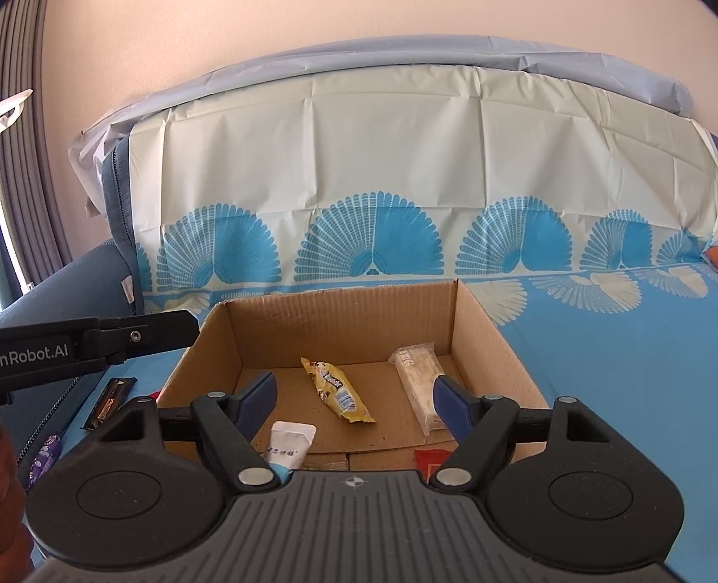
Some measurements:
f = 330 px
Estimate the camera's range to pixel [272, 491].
about 5.4 cm

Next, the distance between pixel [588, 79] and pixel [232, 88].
about 80.3 cm

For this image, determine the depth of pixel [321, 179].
about 57.3 cm

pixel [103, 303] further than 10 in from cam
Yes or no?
yes

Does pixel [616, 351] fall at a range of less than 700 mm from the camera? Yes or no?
yes

